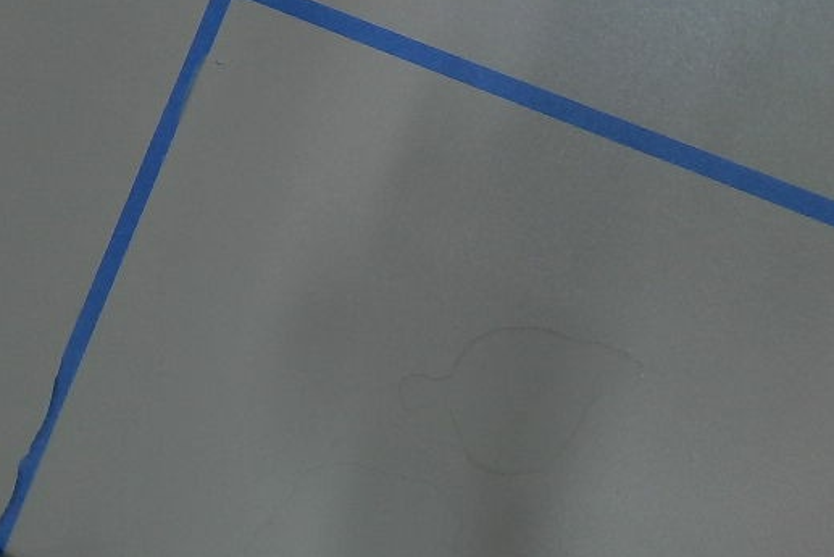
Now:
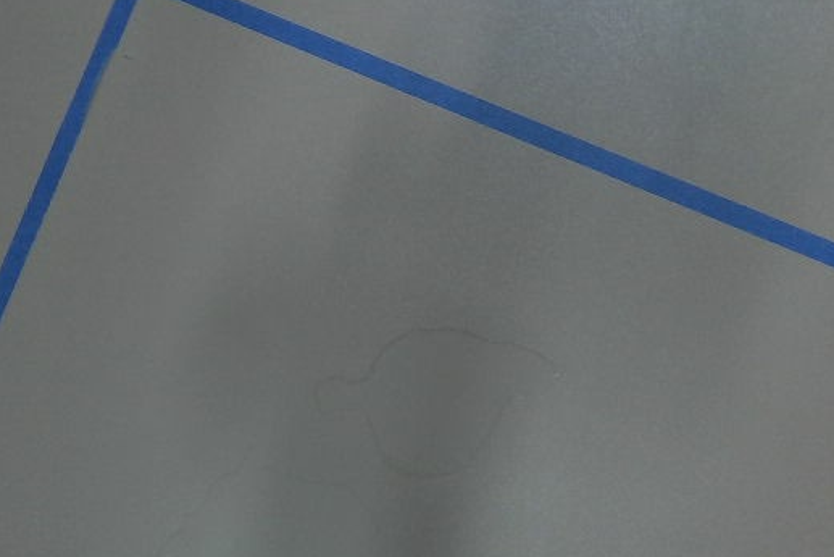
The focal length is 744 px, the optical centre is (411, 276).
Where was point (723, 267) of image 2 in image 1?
[817, 266]
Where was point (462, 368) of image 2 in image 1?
[546, 367]
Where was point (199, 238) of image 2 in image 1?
[287, 237]
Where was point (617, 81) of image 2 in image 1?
[705, 77]
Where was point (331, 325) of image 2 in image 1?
[415, 323]
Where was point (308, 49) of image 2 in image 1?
[393, 51]
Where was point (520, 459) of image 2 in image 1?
[605, 459]
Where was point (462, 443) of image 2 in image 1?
[546, 442]
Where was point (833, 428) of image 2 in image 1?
out of view
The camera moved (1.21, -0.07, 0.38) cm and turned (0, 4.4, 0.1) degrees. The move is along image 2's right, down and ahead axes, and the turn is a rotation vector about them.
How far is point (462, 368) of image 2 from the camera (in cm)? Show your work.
Same point in image 1: (546, 367)
Lens distortion: small
With the camera's turn undone = (546, 367) rotated by (0, -4.4, -0.1) degrees = (488, 366)
Disparity in x = 488 - 462 = 26 px
Pixels from centre = 488 - 411 = 77 px
Depth = (focal length * move right - pixels from centre * move ahead) / disparity = (744 * 1.21 - 77 * 0.38) / 26 = (900.24 - 29.26) / 26 = 870.98 / 26 = 33.5 cm
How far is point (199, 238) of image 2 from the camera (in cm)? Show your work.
Same point in image 1: (287, 237)
Lens distortion: small
With the camera's turn undone = (287, 237) rotated by (0, -4.4, -0.1) degrees = (227, 237)
Disparity in x = 227 - 199 = 28 px
Pixels from centre = 227 - 411 = -184 px
Depth = (focal length * move right - pixels from centre * move ahead) / disparity = (744 * 1.21 - (-184) * 0.38) / 28 = (900.24 - (-69.92)) / 28 = 970.16 / 28 = 34.6 cm
